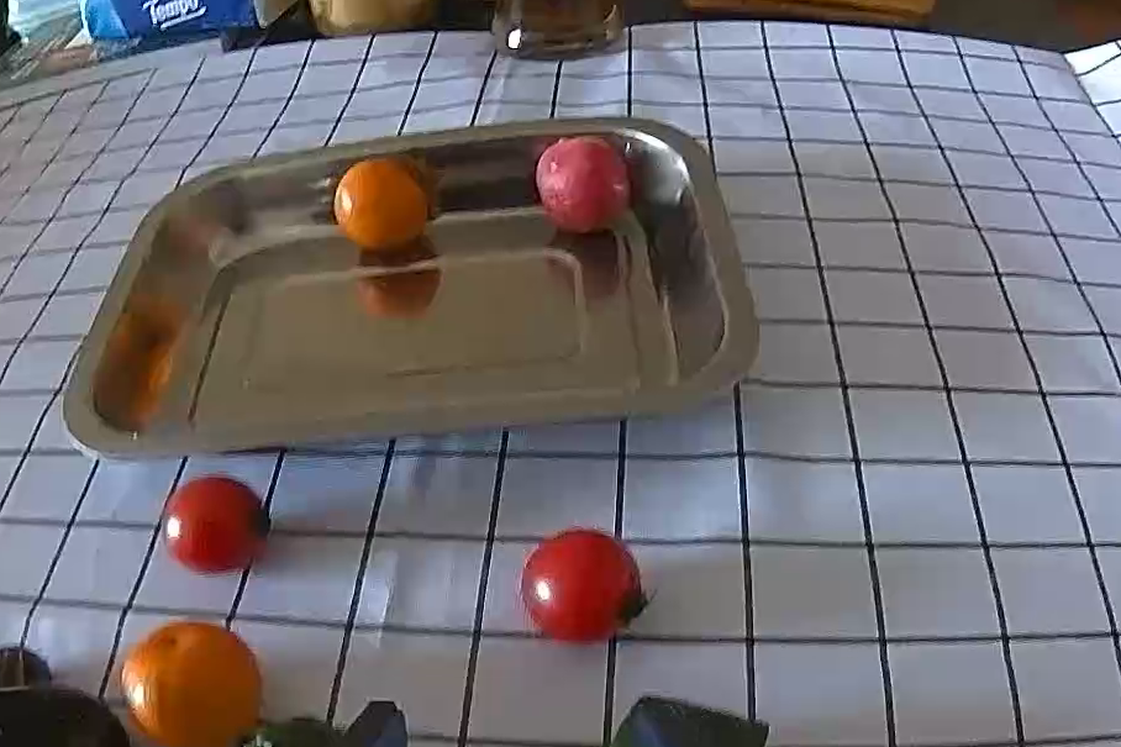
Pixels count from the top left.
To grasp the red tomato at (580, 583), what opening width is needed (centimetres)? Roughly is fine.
3 centimetres
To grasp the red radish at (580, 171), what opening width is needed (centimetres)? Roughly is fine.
4 centimetres
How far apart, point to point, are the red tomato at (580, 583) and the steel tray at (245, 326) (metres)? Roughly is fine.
0.21 metres
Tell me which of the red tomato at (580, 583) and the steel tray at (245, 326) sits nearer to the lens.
The red tomato
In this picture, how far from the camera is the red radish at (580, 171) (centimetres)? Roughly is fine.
37 centimetres
